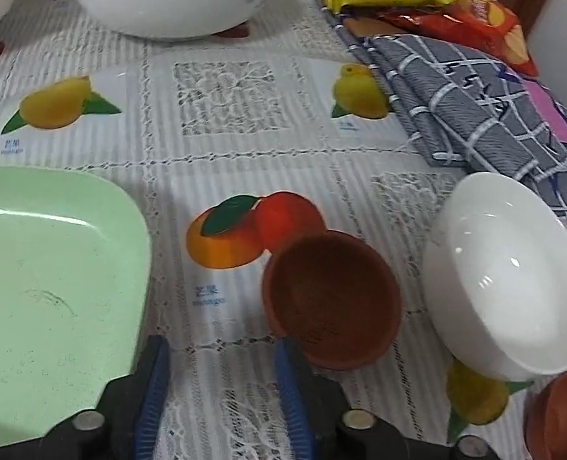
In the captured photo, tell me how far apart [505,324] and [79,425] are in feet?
0.851

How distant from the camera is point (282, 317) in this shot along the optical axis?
0.607 feet

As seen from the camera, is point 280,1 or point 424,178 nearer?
point 424,178

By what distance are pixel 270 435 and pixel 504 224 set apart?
19.3 cm

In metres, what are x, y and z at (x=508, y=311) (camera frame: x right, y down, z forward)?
(0.159, 0.053, 0.236)

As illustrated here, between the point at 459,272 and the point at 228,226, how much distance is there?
0.129 metres

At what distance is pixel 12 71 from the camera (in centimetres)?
26.2

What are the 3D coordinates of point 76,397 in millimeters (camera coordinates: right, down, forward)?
(-91, 76, 145)

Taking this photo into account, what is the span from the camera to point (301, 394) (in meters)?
0.087

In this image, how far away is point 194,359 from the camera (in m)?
0.181

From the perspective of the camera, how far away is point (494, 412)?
0.198 metres

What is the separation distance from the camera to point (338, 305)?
20.3cm

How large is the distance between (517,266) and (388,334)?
123 mm

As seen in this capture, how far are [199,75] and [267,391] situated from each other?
23.4 centimetres

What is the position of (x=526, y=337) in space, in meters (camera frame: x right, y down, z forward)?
(0.170, 0.070, 0.224)

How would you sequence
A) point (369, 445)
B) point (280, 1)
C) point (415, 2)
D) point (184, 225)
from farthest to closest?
point (280, 1), point (415, 2), point (184, 225), point (369, 445)

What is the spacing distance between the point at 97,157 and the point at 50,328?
121 mm

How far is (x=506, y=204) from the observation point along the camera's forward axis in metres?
0.225

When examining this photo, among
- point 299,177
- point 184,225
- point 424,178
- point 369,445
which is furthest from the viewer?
point 424,178

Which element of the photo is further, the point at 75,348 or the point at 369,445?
the point at 75,348

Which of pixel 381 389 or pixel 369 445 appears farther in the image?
pixel 381 389

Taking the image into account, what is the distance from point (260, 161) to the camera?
0.256m

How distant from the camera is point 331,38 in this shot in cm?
37.0
